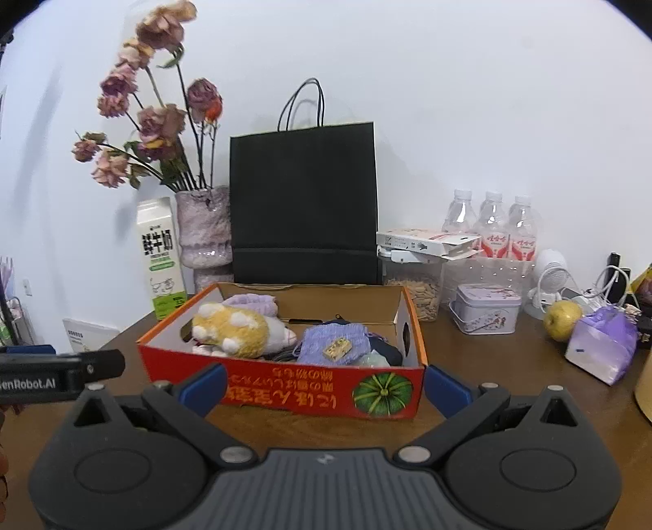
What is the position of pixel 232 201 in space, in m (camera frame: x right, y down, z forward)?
(-0.162, -0.159, 0.487)

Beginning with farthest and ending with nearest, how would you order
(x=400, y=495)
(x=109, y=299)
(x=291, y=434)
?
(x=109, y=299), (x=291, y=434), (x=400, y=495)

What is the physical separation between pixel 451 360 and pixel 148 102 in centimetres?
85.1

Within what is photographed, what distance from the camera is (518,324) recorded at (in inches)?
18.45

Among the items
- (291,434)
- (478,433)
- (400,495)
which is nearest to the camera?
(400,495)

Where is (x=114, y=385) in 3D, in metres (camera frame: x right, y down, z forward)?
(-0.301, 0.130, 0.337)

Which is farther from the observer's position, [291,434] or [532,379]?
[532,379]

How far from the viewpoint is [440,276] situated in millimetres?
471

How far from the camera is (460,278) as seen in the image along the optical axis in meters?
0.507

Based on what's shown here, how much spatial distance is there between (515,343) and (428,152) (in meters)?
0.367

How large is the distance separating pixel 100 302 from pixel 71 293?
0.685 ft

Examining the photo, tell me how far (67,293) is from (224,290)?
87.4 cm

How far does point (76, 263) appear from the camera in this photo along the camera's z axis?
77.7cm

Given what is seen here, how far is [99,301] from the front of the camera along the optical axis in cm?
80.7

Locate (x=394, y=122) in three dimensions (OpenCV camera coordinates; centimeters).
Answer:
(12.4, -31.5, 48.5)

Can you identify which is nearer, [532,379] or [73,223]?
[532,379]

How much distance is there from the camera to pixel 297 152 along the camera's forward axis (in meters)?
0.439

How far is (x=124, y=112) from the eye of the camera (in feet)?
1.323

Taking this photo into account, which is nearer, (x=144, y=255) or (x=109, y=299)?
(x=144, y=255)

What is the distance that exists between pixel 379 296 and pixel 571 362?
33.3 cm

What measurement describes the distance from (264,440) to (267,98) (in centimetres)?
58.9

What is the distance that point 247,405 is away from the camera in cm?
31.8

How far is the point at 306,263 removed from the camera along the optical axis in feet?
1.622
